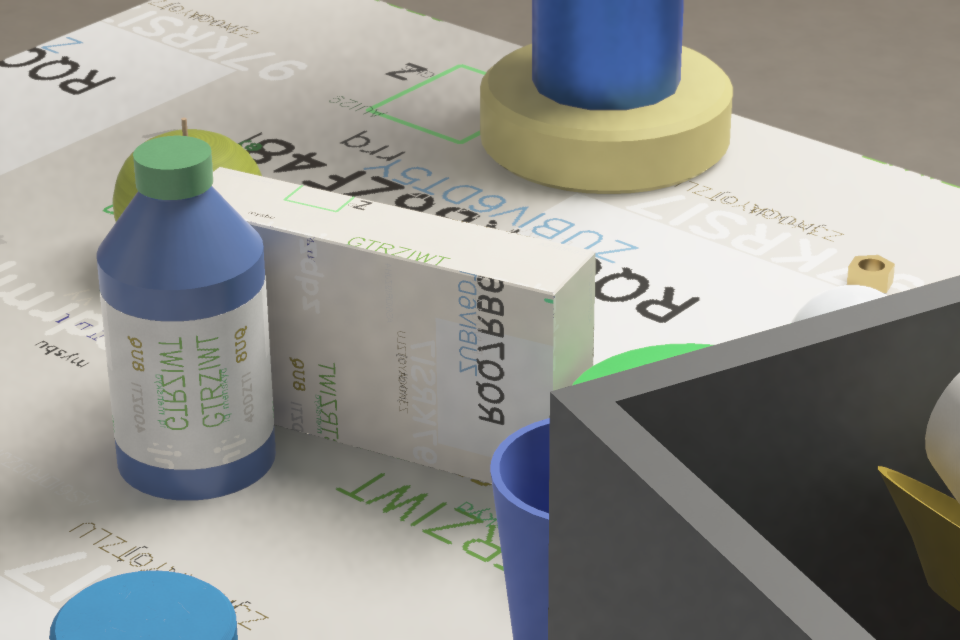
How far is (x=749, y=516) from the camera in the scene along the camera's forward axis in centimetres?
73.7

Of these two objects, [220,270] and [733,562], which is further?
[220,270]

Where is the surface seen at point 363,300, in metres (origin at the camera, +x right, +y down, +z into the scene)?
(-0.047, -0.008, 0.947)

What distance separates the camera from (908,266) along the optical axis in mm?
1119

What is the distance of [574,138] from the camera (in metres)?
1.17

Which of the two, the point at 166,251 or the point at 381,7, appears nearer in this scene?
the point at 166,251

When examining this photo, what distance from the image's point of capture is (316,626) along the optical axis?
2.886 feet

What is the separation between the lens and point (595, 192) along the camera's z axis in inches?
46.69

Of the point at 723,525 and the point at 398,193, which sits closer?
the point at 723,525

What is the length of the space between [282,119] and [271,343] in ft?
1.02

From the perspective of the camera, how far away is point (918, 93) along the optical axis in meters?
3.00

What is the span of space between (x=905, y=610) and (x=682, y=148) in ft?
1.42

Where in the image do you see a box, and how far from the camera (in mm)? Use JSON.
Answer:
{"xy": [412, 323], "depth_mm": 941}

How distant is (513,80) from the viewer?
4.014 feet

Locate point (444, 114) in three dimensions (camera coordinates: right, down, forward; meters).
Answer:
(-0.019, -0.110, 1.271)

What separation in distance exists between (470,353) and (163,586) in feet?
0.74

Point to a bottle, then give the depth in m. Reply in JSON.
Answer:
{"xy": [186, 331], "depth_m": 0.914}

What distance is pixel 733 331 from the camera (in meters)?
1.07

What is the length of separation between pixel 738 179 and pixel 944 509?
0.47 metres
